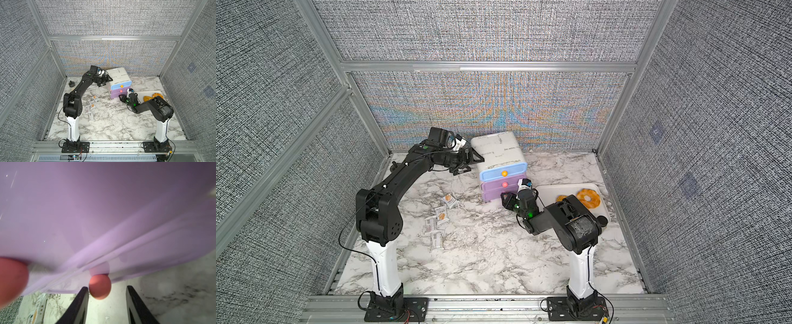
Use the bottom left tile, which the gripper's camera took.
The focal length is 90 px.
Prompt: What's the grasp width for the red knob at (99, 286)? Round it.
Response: 2 cm.

